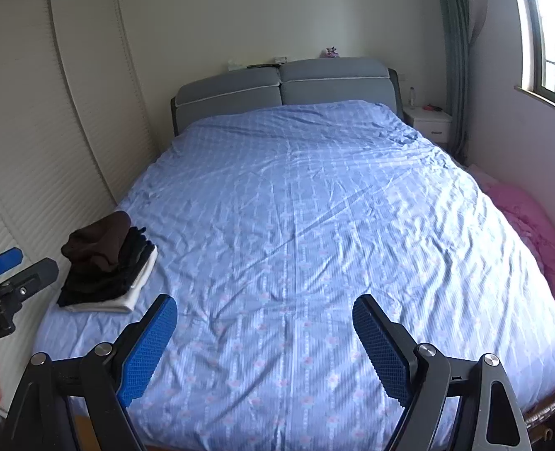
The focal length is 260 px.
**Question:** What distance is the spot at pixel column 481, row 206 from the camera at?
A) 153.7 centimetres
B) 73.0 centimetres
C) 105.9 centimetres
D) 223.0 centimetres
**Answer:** B

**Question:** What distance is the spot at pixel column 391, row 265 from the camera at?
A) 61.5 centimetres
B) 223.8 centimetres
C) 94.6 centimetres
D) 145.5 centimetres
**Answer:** A

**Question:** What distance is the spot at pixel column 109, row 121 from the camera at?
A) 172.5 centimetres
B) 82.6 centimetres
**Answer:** A

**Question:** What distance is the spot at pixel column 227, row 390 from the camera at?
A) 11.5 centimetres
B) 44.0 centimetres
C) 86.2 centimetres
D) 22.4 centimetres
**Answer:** B

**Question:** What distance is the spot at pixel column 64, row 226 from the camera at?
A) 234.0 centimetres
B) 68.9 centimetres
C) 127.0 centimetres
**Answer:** C

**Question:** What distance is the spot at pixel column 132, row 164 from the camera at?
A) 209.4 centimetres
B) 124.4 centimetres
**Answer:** A

